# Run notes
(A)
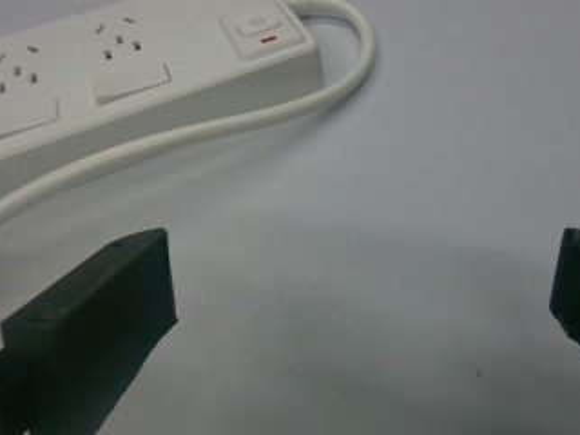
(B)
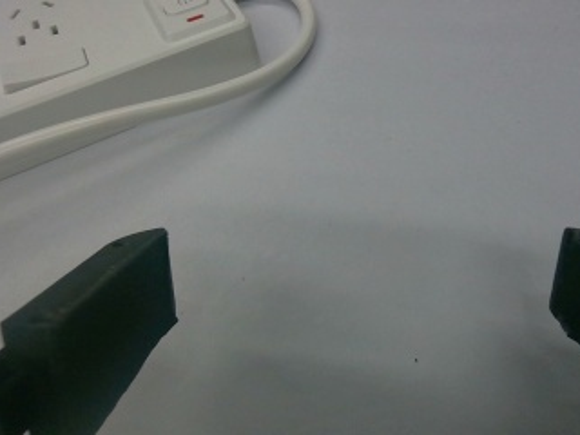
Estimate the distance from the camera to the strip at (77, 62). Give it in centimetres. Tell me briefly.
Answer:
Around 15.2 centimetres.
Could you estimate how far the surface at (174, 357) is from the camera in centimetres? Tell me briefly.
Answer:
11.1 centimetres or so.
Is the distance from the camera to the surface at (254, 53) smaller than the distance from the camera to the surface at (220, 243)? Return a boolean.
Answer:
False
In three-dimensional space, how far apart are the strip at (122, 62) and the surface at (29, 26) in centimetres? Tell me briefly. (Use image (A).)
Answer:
Around 12.5 centimetres.
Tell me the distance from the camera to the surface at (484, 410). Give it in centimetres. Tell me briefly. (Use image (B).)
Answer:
9.2 centimetres, roughly.
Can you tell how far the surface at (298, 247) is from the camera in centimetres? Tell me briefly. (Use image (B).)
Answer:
Close to 12.4 centimetres.
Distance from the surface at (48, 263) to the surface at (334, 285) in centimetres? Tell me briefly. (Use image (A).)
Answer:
Around 10.4 centimetres, point to point.
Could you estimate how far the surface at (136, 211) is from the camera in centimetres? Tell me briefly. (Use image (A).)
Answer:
15.7 centimetres or so.
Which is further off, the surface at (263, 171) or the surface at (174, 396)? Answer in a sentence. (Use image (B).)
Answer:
The surface at (263, 171) is further away.
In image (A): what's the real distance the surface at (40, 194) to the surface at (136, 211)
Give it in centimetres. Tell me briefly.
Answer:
Roughly 3.1 centimetres in a straight line.
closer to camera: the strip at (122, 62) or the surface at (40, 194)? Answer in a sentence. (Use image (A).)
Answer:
The nearer one is the surface at (40, 194).
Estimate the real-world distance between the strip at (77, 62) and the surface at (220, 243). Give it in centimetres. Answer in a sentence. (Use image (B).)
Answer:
It comes to 9.0 centimetres.
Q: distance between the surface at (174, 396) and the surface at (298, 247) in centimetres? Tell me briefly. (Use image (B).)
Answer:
approx 5.3 centimetres
